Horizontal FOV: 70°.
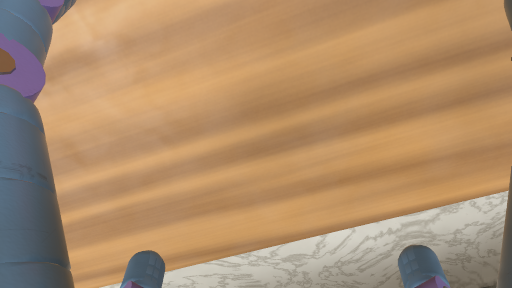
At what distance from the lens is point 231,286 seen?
65.30 inches

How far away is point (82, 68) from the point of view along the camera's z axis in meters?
0.260

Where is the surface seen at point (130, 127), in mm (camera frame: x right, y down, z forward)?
(-98, -13, 286)

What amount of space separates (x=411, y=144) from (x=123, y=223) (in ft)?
0.867

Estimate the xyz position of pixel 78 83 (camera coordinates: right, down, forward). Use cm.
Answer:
(-12.9, -4.4, 26.7)

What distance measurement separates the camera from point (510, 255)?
0.057m

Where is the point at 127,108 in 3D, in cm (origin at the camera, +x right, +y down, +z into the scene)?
(-9.7, -2.7, 27.7)

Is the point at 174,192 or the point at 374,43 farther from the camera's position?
the point at 174,192

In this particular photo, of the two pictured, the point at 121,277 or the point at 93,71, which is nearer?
the point at 93,71

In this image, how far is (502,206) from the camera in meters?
1.355

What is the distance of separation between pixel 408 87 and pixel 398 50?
0.030 meters

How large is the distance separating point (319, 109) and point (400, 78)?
0.060 m

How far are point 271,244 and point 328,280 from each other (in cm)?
139.2

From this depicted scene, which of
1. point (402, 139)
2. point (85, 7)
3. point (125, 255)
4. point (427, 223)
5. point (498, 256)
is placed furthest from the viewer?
point (498, 256)

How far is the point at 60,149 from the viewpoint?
300 millimetres

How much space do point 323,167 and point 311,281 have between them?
57.48 inches

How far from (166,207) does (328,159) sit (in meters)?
0.151

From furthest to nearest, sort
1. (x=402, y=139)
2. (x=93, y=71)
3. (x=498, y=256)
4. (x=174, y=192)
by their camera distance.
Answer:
(x=498, y=256) → (x=174, y=192) → (x=402, y=139) → (x=93, y=71)

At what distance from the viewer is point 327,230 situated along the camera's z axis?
34.4 cm

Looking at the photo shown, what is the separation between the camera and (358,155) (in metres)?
0.296

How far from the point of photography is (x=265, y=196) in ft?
1.057

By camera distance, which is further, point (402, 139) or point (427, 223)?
point (427, 223)

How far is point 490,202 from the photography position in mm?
1346
